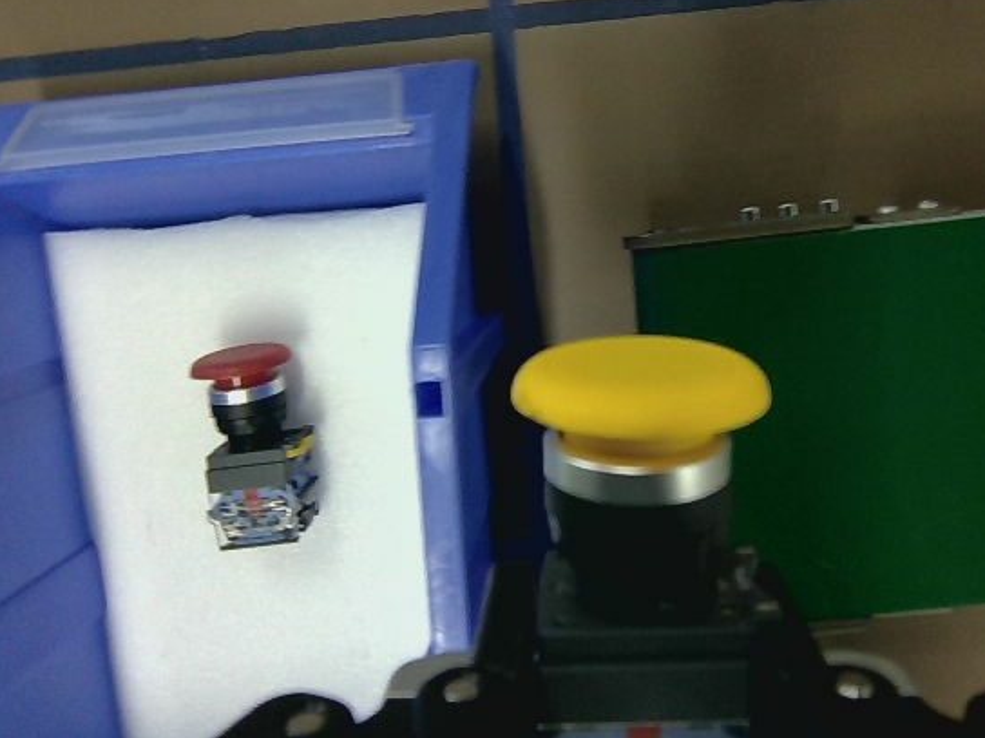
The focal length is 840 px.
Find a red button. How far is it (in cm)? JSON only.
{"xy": [243, 366], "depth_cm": 32.2}
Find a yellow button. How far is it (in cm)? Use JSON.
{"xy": [650, 393], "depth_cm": 13.1}
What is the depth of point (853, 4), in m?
0.358
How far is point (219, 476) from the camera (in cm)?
33.1
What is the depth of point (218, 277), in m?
0.352
